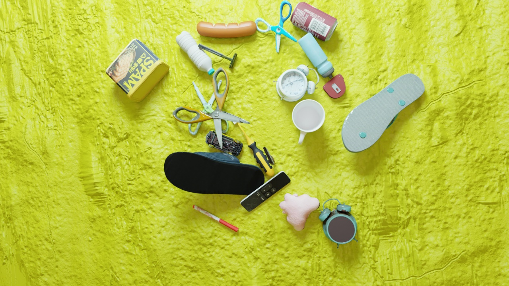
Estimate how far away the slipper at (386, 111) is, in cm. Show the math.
Opposite edges: (415, 75), (344, 147)
Actual size across the view ≈ 26.2 cm
Apparent size = sqrt((415 - 344)^2 + (147 - 75)^2) = 101 px
Focal length ≈ 360 px
Depth = focal length * actual size / apparent size = 360 * 26.2 / 101 = 93.4 cm
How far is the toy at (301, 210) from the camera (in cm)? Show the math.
Opposite edges: (317, 198), (294, 229)
Actual size across the view ≈ 10.1 cm
Apparent size = sqrt((317 - 294)^2 + (229 - 198)^2) = 39 px
Depth = focal length * actual size / apparent size = 360 * 10.1 / 39 = 93.2 cm
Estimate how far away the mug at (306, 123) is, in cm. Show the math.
Opposite edges: (301, 100), (301, 143)
Actual size across the view ≈ 11.2 cm
Apparent size = 143 - 100 = 43 px
Depth = focal length * actual size / apparent size = 360 * 11.2 / 43 = 93.8 cm
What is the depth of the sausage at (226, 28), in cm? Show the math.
Opposite edges: (197, 30), (256, 29)
Actual size across the view ≈ 16.1 cm
Apparent size = sqrt((256 - 197)^2 + (30 - 29)^2) = 59 px
Depth = focal length * actual size / apparent size = 360 * 16.1 / 59 = 98.2 cm
